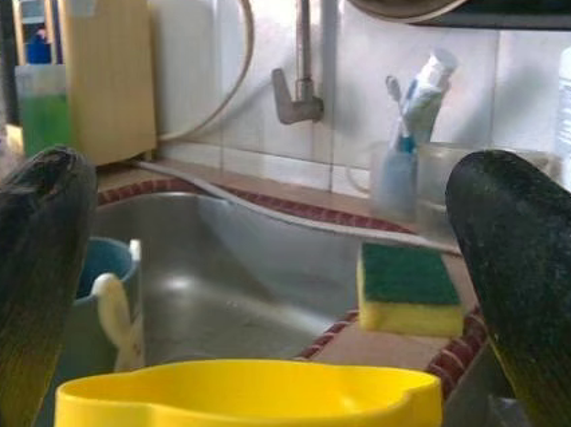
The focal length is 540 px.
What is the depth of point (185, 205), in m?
0.748
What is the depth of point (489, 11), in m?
0.524
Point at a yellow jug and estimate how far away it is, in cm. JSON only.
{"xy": [193, 415], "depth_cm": 16.0}
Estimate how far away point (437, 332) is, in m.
0.371
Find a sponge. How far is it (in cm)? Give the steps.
Pixel: (408, 295)
Edge pixels: (359, 286), (457, 295)
Apparent span = sqrt((457 - 359)^2 + (295 - 286)^2) = 98 px
Actual span ≈ 6.8 cm
Depth = focal length * actual span / apparent span = 540 * 6.8 / 98 = 37.5 cm
